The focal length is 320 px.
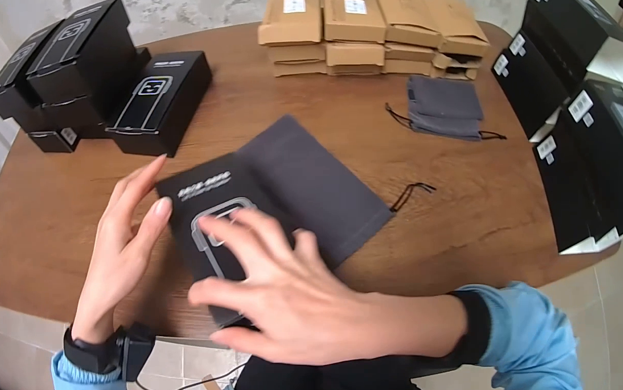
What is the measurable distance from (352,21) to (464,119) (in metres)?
0.225

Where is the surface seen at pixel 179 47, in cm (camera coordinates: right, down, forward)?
(-27.6, -30.9, 56.8)

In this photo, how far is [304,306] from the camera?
20.2 cm

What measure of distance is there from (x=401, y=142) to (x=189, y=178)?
28.1cm

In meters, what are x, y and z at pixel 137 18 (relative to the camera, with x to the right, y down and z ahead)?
(-0.886, -0.905, 1.252)

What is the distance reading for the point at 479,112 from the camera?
441mm

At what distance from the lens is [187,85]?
42.5cm

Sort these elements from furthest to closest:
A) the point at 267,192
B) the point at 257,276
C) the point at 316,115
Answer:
the point at 316,115, the point at 267,192, the point at 257,276

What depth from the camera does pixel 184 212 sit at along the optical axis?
0.969 feet

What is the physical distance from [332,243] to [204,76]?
0.344 metres

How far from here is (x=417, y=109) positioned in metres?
0.445

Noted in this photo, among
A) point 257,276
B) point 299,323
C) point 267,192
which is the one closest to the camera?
point 299,323

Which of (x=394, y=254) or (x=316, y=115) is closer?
(x=394, y=254)

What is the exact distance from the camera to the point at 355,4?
1.378 ft

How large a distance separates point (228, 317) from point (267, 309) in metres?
0.041

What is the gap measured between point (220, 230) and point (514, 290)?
0.265 meters

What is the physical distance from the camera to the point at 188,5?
125.7cm

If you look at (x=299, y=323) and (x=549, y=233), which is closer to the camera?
(x=299, y=323)

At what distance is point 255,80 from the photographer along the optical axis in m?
0.500

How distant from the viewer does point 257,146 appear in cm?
42.0

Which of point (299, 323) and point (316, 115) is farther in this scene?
point (316, 115)

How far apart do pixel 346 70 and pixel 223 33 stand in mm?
296

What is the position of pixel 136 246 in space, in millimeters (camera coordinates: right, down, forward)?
(-144, 44, 230)
